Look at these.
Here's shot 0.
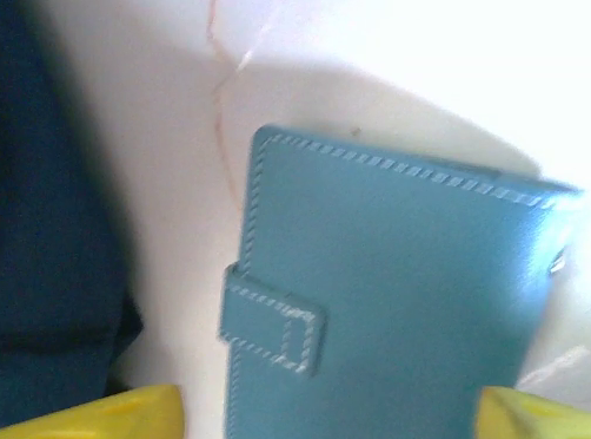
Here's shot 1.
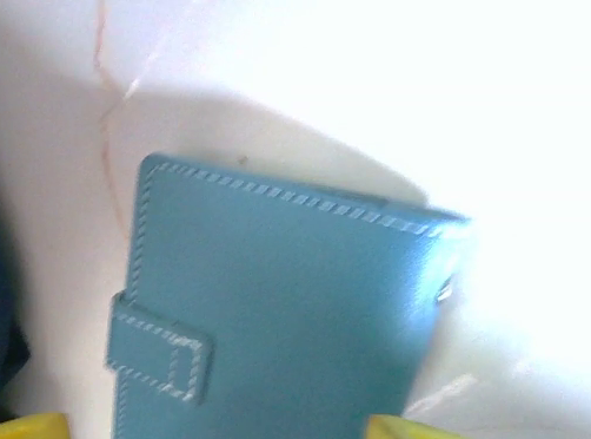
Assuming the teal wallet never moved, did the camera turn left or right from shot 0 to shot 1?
right

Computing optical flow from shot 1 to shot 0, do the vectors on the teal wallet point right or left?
right

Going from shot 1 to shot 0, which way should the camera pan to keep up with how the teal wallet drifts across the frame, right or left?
right

